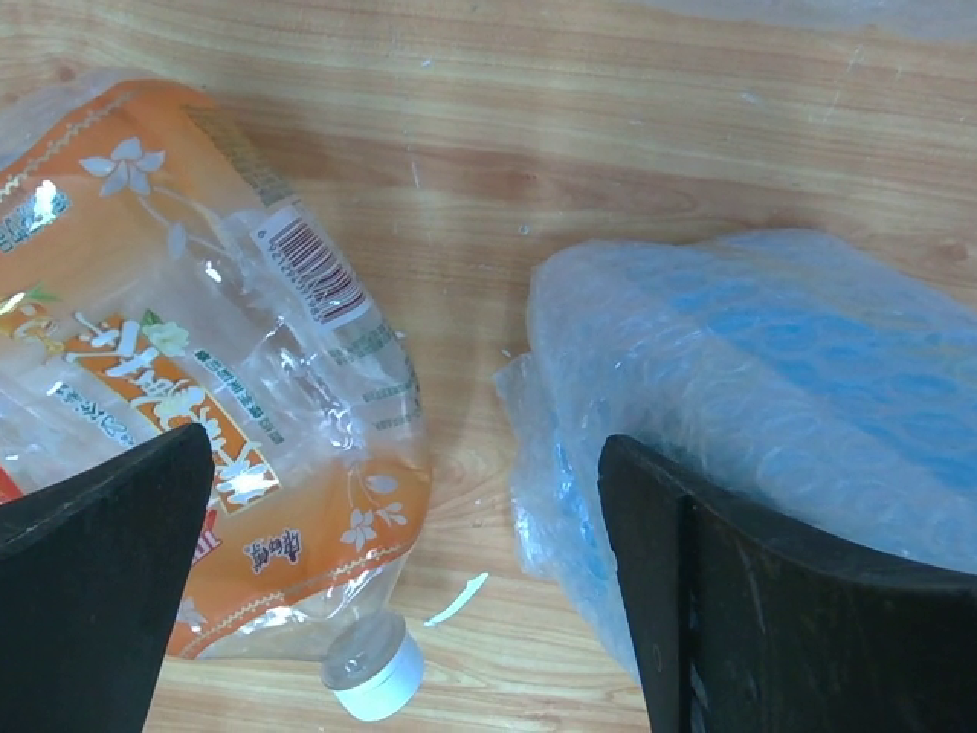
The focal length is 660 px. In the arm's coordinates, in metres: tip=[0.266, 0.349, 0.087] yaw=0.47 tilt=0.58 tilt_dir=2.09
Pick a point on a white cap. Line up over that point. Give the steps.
White cap: pixel (374, 695)
Spot straight below the gripper: (410, 400)
Offset right in the image ≈ -0.013 m
Offset up in the image ≈ -0.097 m
Image right, in the arm's axes = (cos(yaw), sin(yaw)) = (cos(0.47), sin(0.47)) = (0.892, 0.453)
Image up, in the arm's axes = (-sin(yaw), cos(yaw)) = (-0.453, 0.892)
Move = offset right × image right + offset up × image up = -0.013 × (0.892, 0.453) + (-0.097) × (-0.453, 0.892) = (0.032, -0.092) m
Goal = tip + move = (0.266, 0.349) + (0.032, -0.092) = (0.298, 0.257) m
Distance to move = √(0.032² + (-0.092)²) = 0.097 m
Lined up to begin with (within 0.02 m)? 0.097 ≥ 0.02, so no
